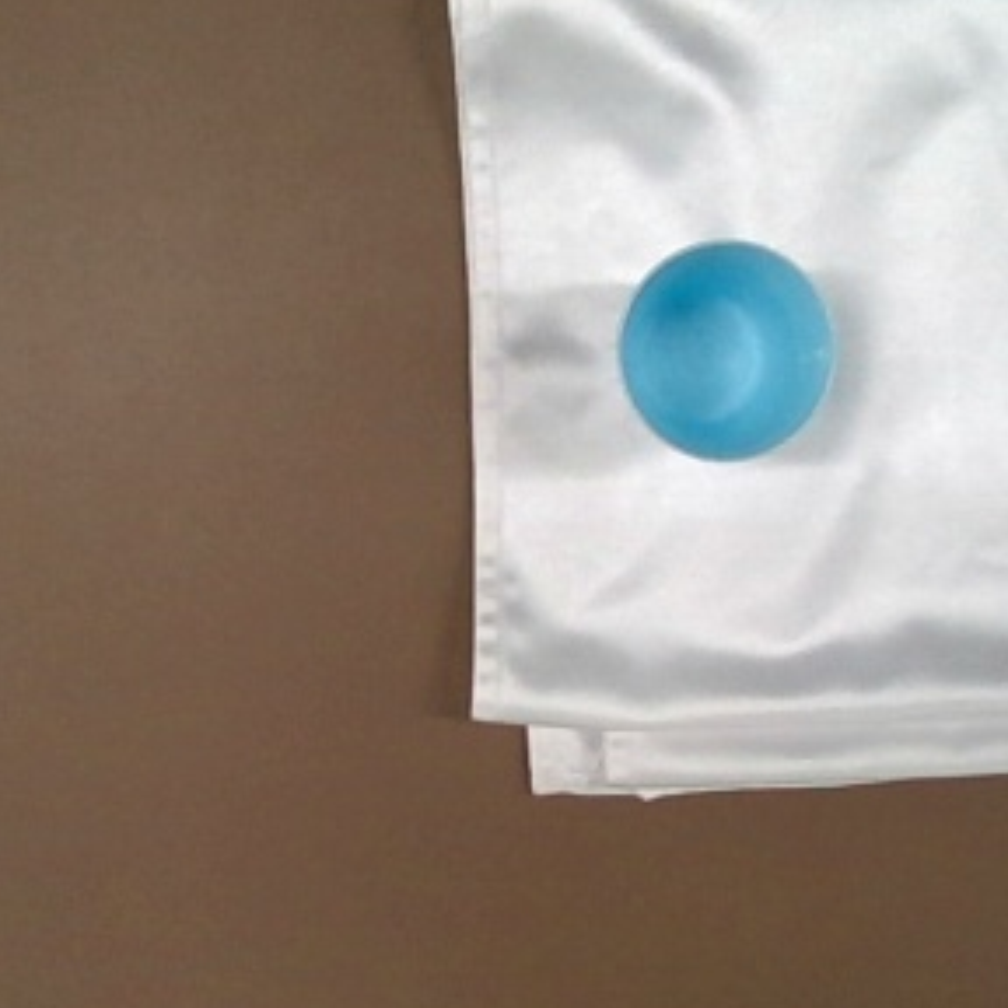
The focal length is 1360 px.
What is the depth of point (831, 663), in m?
0.56
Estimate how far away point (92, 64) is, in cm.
54.0
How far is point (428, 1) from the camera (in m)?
0.53
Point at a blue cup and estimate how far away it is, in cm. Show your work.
Location: (729, 330)
Edge pixels: (667, 260), (785, 438)
Size in the image = sqrt((785 - 667)**2 + (438 - 260)**2) = 214 px
Physical size ~ 7.3 cm
Depth = focal length * physical size / size in the image = 1360 * 7.3 / 214 = 46.4 cm
